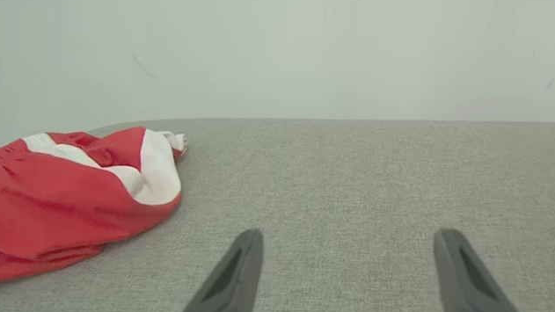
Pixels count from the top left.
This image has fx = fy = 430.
How far are pixel (61, 119) and pixel (166, 244) from each other? In inches, please.
Answer:
21.5
Could you estimate how far pixel (502, 34) is from the camera? In inches, please.
Answer:
22.1
depth from camera for pixel (149, 50)
In inches, please.
Answer:
26.5
In this image, is pixel (61, 119) over 10 inches away from the camera?
Answer:
yes
